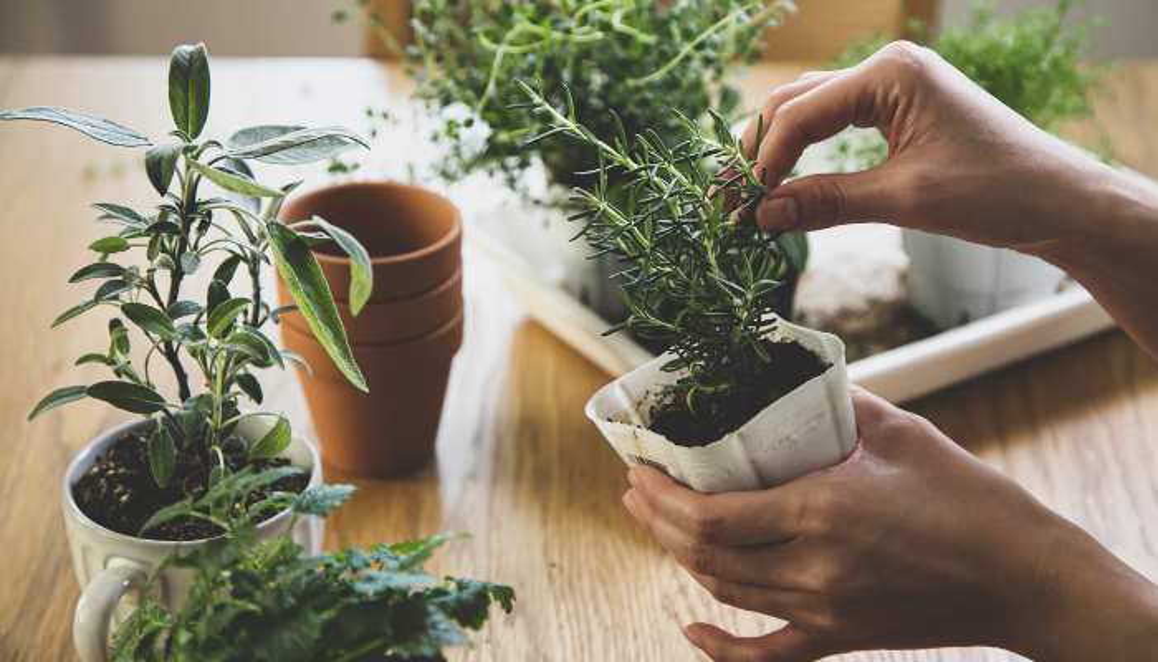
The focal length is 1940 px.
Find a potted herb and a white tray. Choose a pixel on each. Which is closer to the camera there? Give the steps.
Potted herb: at (705, 313), depth ≈ 69.7 cm
White tray: at (869, 371), depth ≈ 89.5 cm
Comparison: 69.7 < 89.5
Closer: potted herb
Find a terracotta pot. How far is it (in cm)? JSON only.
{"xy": [387, 402], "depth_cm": 86.1}
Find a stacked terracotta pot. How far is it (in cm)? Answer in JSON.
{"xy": [384, 325], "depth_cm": 83.5}
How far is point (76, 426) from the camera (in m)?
0.929
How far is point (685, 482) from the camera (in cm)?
72.8
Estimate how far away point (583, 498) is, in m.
0.882
